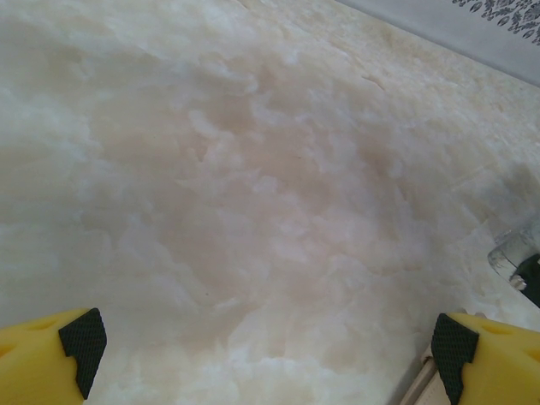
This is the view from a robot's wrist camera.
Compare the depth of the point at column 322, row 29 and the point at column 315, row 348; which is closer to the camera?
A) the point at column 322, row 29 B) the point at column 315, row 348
B) the point at column 315, row 348
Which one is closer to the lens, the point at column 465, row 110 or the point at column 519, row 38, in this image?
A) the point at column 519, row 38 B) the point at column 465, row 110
B) the point at column 465, row 110
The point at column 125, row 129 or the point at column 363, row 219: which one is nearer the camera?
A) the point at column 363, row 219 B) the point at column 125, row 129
B) the point at column 125, row 129
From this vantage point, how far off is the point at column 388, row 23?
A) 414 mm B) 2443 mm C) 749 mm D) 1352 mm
A) 414 mm
